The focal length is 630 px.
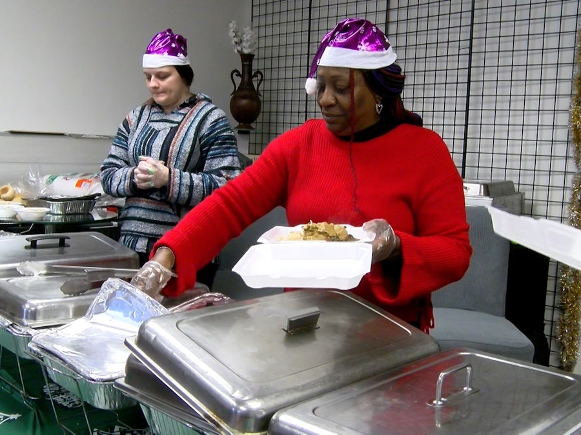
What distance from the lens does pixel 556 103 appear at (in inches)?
111

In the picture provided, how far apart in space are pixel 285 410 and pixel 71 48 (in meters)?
2.94

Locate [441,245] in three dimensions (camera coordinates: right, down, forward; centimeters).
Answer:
(26, 5, 110)

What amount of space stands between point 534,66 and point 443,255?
2.11 m

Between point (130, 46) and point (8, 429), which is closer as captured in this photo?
point (8, 429)

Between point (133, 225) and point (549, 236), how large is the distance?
57.0 inches

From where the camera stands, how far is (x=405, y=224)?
3.87 feet

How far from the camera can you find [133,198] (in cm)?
191

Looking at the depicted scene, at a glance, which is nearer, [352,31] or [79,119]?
[352,31]

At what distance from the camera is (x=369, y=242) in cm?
99

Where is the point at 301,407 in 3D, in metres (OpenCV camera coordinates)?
(0.01, 0.20, 0.67)

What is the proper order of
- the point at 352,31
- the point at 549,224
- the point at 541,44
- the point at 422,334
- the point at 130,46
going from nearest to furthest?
the point at 549,224
the point at 422,334
the point at 352,31
the point at 541,44
the point at 130,46

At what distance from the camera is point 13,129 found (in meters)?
2.98

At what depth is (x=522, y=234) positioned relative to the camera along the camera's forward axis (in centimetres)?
70

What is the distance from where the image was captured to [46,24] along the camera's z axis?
3.05 meters

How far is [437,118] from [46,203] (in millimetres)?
1979

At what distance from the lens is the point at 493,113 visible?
3030 millimetres

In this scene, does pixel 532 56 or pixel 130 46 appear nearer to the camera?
pixel 532 56

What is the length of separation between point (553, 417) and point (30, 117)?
2907 millimetres

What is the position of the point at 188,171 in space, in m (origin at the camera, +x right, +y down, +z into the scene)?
(-0.31, -0.14, 1.90)

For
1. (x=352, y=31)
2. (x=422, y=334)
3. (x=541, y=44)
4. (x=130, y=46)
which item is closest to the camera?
(x=422, y=334)

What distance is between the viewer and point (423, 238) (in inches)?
42.9

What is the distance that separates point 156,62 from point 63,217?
0.66 meters
